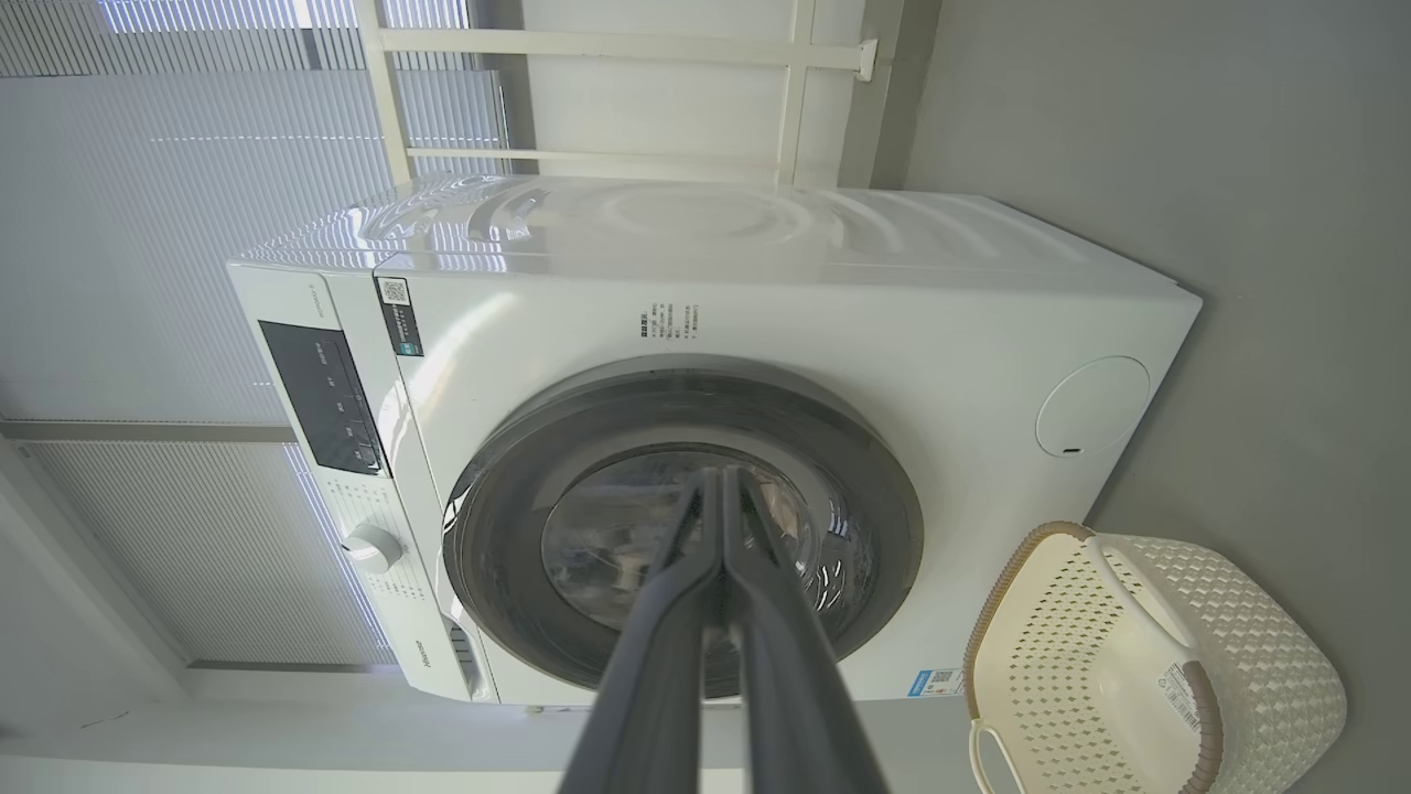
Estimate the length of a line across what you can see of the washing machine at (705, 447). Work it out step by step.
Real span ≈ 75.9 cm
Edges: (295, 430), (1112, 465)
Span in the image = √((1112 − 295)² + (465 − 430)²) = 818 px
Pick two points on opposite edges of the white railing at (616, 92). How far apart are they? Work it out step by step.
Real span ≈ 79.0 cm
Edges: (374, 92), (804, 92)
Span in the image = 804 − 374 = 430 px
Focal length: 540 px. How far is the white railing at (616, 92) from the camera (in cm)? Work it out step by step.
Depth = focal length × real span ÷ span in the image = 540 × 79.0 ÷ 430 = 99.2 cm
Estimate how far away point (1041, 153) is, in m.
0.65
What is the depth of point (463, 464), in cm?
47.4
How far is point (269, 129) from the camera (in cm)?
105.0
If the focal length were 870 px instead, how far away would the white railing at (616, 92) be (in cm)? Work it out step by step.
Depth = focal length × real span ÷ span in the image = 870 × 79.0 ÷ 430 = 159.8 cm
